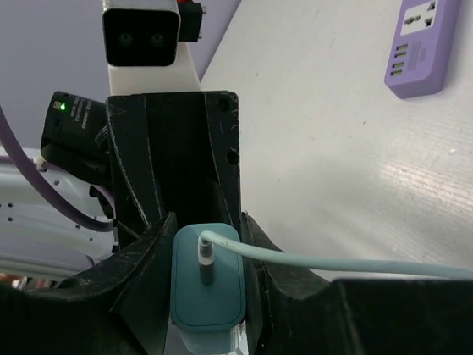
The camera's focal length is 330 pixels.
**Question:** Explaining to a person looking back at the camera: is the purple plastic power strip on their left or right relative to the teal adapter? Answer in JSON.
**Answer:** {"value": "left"}

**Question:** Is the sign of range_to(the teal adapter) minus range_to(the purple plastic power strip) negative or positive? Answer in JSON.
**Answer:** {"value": "negative"}

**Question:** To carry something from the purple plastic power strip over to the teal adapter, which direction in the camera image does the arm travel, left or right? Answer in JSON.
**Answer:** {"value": "left"}

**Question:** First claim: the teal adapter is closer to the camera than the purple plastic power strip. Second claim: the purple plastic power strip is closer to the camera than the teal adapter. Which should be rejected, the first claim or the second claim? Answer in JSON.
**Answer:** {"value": "the second claim"}

